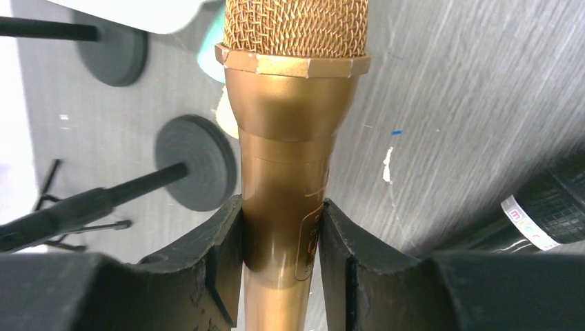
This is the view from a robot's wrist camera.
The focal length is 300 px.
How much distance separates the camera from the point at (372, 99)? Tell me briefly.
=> About 23 cm from the camera.
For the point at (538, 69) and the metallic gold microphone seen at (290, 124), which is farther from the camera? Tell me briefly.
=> My answer is the point at (538, 69).
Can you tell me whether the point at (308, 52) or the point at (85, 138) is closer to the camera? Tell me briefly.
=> The closer one is the point at (308, 52).
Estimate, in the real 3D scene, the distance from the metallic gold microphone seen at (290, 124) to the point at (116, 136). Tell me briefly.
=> Around 37 cm.
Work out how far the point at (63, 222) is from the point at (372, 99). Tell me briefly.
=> Approximately 24 cm.
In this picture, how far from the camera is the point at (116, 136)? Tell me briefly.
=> 39 cm, roughly.
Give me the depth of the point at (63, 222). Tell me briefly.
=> 21 cm or so.
